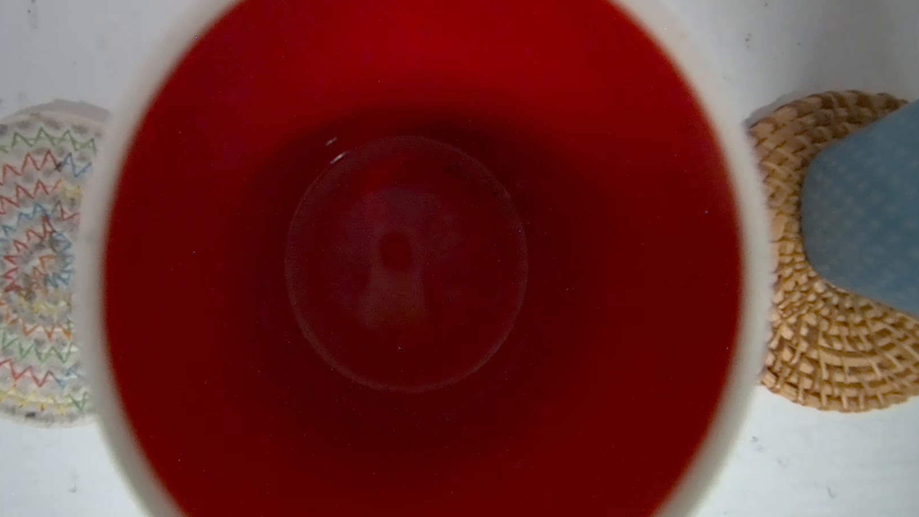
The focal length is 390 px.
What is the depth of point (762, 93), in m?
0.141
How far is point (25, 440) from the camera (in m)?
0.147
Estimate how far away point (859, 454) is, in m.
0.143
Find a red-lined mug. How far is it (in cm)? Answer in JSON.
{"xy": [423, 292], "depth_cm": 12.3}
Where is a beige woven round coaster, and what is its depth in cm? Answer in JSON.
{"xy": [853, 357], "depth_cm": 13.7}
